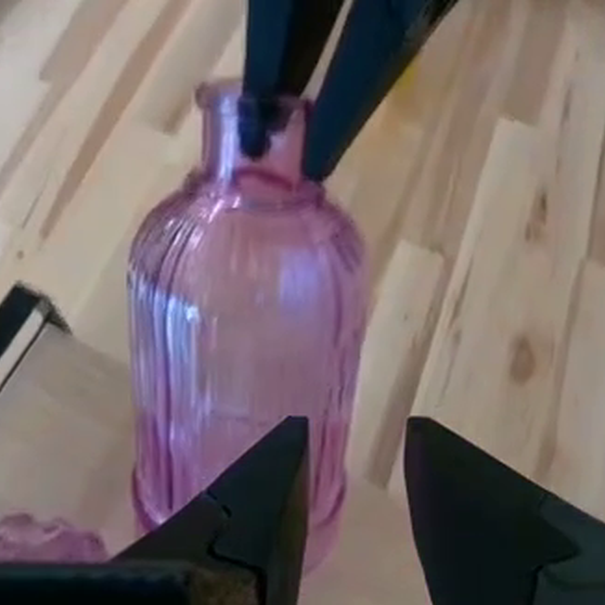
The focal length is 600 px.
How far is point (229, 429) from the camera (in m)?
0.139
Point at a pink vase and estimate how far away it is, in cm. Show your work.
Position in the image: (245, 257)
Edges: (131, 307), (363, 336)
Span in pixels = √((363 - 131)² + (336 - 307)²) = 234 px
True span ≈ 5.5 cm
Depth = focal length · true span / span in pixels = 600 · 5.5 / 234 = 14.1 cm
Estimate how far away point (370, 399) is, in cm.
39.2
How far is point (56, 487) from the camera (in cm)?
21.4
